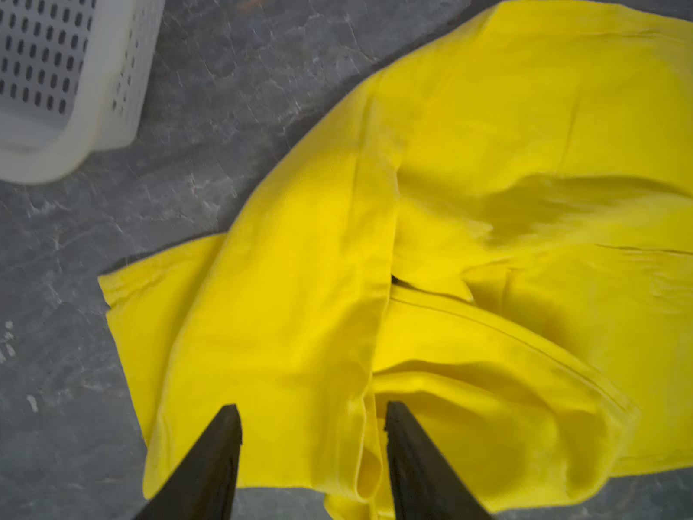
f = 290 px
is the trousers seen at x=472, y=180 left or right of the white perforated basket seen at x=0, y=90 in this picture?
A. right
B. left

A. right

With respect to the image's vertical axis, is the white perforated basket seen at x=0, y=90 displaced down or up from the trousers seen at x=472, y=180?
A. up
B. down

A. up

